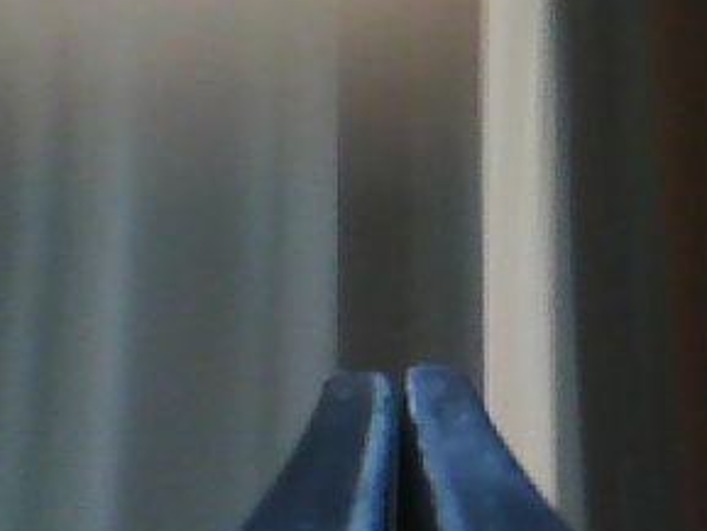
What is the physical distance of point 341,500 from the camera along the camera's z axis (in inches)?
3.62

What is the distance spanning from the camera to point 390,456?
0.332 ft

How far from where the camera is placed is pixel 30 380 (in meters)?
0.859

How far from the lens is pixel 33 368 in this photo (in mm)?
860

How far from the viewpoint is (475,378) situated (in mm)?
410

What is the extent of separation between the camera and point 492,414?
16.44 inches

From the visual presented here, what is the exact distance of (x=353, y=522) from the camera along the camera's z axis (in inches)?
3.50

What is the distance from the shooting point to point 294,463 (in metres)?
0.096
